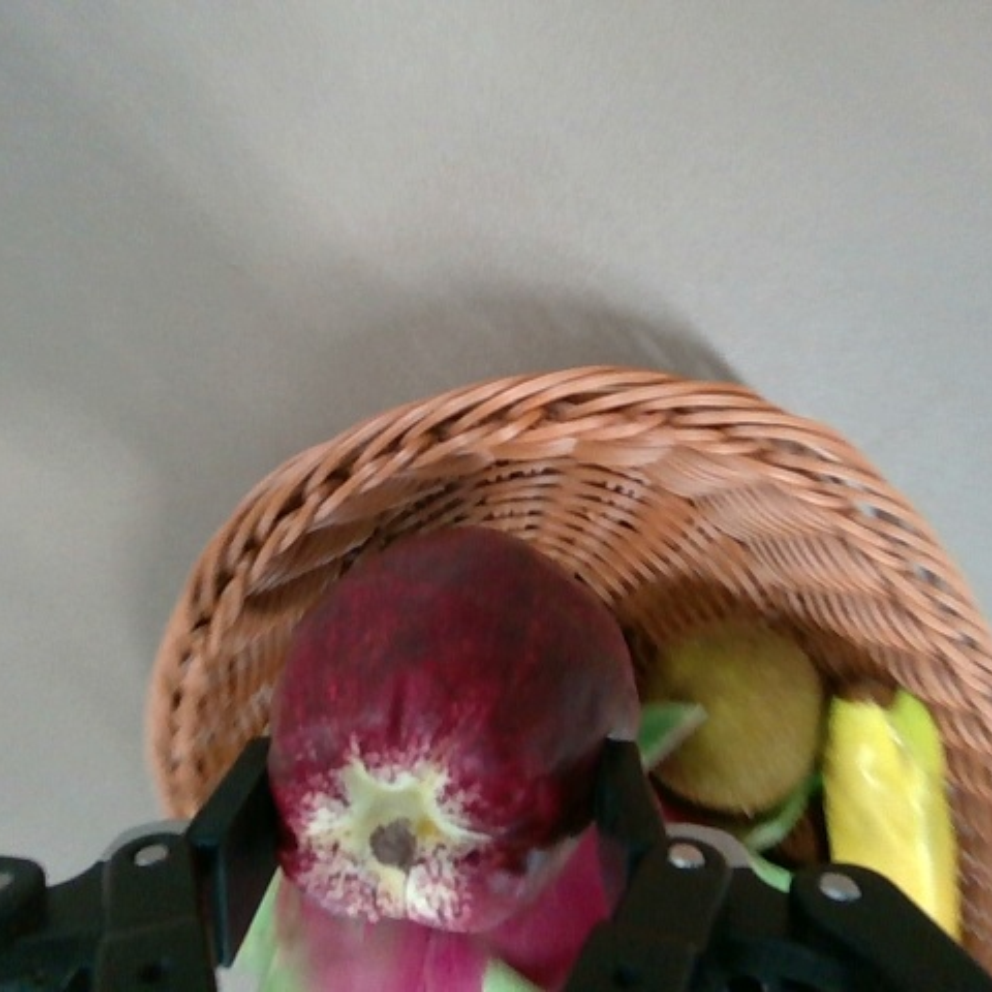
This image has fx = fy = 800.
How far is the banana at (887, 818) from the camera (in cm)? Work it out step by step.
Actual span ≈ 3.7 cm
Opposite edges: (827, 826), (950, 810)
Span in the image = √((950 − 827)² + (826 − 810)²) = 124 px
Depth = focal length × actual span ÷ span in the image = 800 × 3.7 ÷ 124 = 23.9 cm
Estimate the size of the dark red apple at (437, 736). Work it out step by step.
Actual span ≈ 7.5 cm
Opposite edges: (348, 915), (531, 549)
Span in the image = √((531 − 348)² + (915 − 549)²) = 409 px
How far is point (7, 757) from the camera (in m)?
0.298
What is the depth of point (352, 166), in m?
0.232
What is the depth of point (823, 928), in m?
0.097
